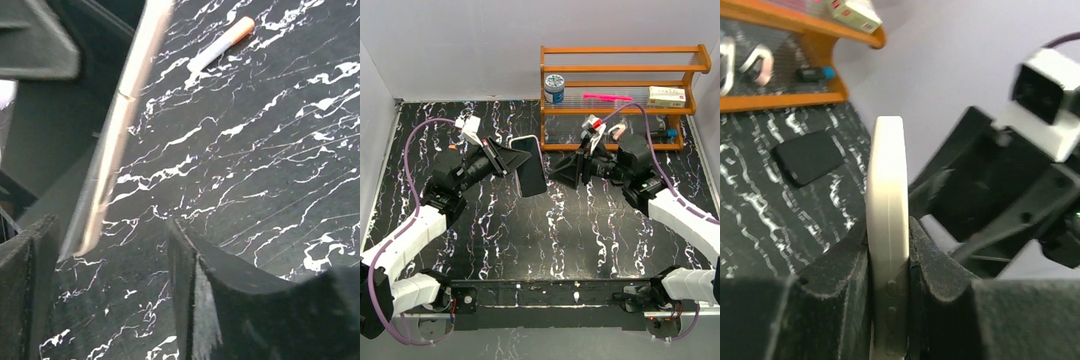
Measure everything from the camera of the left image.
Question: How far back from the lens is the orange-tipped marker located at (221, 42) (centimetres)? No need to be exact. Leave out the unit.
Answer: 52

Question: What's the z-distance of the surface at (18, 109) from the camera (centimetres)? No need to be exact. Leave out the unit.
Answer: 16

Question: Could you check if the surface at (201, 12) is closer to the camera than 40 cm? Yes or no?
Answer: No.

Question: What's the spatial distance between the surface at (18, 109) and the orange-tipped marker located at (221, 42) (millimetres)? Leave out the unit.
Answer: 425

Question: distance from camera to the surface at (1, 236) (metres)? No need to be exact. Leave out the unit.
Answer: 0.48

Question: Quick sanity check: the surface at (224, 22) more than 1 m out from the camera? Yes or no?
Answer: No.

